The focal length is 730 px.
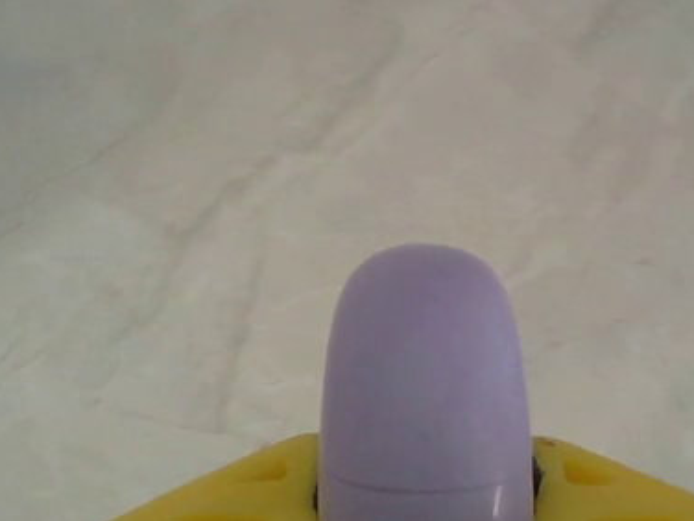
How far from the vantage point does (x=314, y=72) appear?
0.32 m

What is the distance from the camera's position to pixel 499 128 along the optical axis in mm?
351

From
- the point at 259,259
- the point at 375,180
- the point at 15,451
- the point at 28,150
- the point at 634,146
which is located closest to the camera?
the point at 15,451

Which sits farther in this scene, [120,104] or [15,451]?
[120,104]

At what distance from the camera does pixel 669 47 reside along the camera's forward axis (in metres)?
0.43

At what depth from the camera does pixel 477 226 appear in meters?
0.33

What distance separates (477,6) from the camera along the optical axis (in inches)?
14.50

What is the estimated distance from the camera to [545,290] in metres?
0.34

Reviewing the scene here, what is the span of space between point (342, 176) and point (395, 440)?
25.0 cm

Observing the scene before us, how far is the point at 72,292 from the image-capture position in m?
0.25

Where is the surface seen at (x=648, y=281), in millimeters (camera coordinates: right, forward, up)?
(158, 367, -11)

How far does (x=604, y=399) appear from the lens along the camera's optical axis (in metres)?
0.33

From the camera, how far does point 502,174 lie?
344mm

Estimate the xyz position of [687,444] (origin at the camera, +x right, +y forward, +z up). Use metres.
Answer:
(0.167, 0.347, -0.091)

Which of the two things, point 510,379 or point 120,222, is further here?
point 120,222

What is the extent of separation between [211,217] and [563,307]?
16.8 centimetres

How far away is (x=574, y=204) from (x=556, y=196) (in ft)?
0.04

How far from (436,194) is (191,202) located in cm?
10.9

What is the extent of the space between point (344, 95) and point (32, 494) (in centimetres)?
19.0

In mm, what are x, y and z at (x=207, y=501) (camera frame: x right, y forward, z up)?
(-13, 73, -23)

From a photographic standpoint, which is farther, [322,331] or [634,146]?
[634,146]

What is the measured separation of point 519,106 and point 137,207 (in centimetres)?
19.8

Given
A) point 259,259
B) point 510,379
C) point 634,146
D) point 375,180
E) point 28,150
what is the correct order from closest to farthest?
1. point 510,379
2. point 28,150
3. point 259,259
4. point 375,180
5. point 634,146
